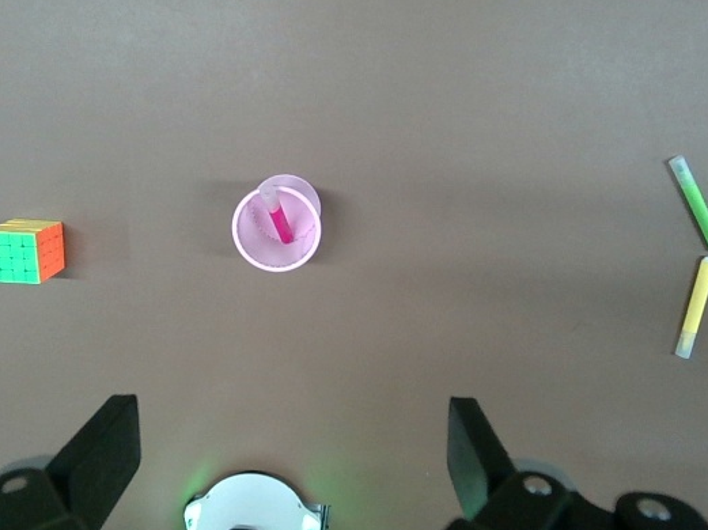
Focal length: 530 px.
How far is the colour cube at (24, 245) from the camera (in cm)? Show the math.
Actual size ≈ 7.8 cm
Edge pixels: (24, 219), (24, 283)
Size in pixels = 283 - 219 = 64 px
Depth = focal length · actual size / size in pixels = 530 · 7.8 / 64 = 64.6 cm
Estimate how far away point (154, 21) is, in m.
0.58
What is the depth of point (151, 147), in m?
0.62
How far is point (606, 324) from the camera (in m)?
0.66
